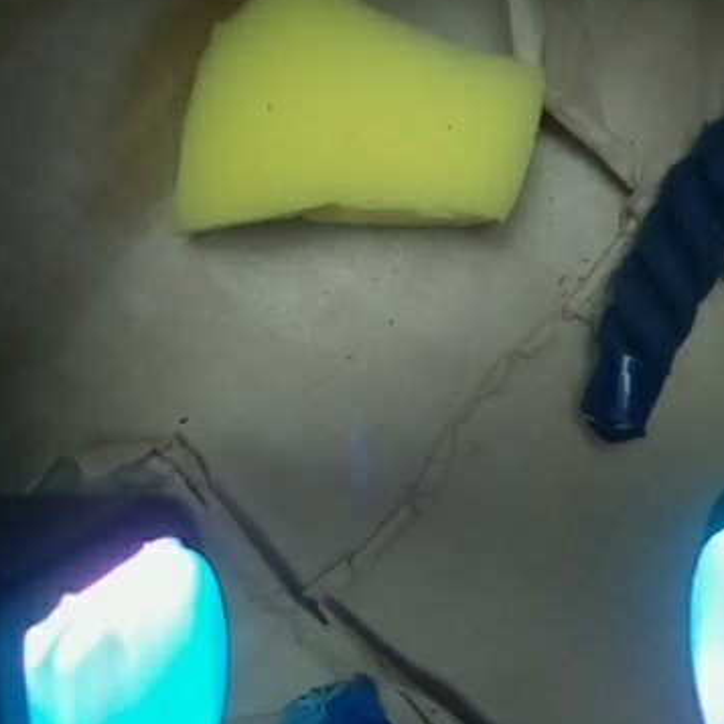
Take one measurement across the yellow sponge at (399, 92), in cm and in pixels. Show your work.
Real size ≈ 5.5 cm
Endpoints: (192, 98), (542, 88)
Size in the image = √((542 − 192)² + (98 − 88)²) = 350 px
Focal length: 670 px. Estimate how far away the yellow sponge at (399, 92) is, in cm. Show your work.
Distance = focal length × real size / size in the image = 670 × 5.5 / 350 = 10.5 cm
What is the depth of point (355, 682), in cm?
12.2
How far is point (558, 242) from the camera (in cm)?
13.4
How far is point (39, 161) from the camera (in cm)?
10.9
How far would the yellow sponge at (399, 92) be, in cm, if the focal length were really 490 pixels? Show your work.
Distance = focal length × real size / size in the image = 490 × 5.5 / 350 = 7.7 cm
